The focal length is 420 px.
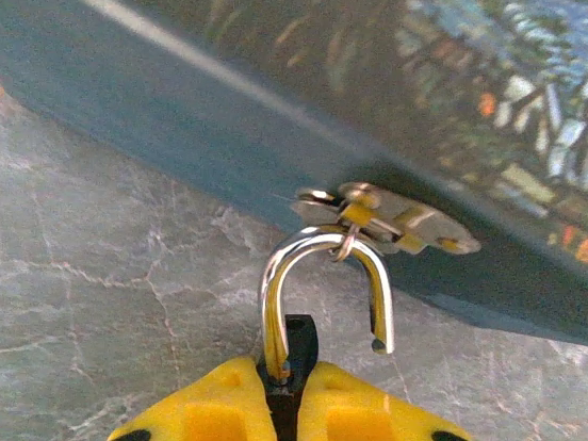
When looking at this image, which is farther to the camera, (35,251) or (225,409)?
(35,251)

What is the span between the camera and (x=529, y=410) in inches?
5.67

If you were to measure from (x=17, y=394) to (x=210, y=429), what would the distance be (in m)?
0.056

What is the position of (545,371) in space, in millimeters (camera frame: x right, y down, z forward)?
(90, 54, 148)

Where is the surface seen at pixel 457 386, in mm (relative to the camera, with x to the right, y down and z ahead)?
(54, 54, 135)

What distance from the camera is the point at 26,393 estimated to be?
0.096 meters

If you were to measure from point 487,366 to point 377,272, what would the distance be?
0.297 ft

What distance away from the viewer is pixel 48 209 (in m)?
0.101

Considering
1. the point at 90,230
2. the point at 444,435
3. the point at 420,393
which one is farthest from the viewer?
the point at 420,393

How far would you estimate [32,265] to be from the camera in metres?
0.099

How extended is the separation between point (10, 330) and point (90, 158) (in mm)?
45

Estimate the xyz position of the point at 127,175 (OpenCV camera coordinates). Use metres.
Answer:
(-0.044, -0.012, 0.108)

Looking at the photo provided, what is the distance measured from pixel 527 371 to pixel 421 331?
0.047 m

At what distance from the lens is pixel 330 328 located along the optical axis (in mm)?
122

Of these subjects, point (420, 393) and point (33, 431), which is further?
point (420, 393)

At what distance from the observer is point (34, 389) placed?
96 millimetres

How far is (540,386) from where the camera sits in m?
0.147

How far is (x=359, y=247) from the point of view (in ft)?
0.232

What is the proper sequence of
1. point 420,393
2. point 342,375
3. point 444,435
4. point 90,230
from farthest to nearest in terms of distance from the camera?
point 420,393 → point 90,230 → point 342,375 → point 444,435

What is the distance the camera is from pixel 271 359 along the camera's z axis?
0.083 metres

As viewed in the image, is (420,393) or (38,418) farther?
(420,393)

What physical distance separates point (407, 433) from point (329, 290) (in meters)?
0.062

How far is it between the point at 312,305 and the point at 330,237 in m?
0.057
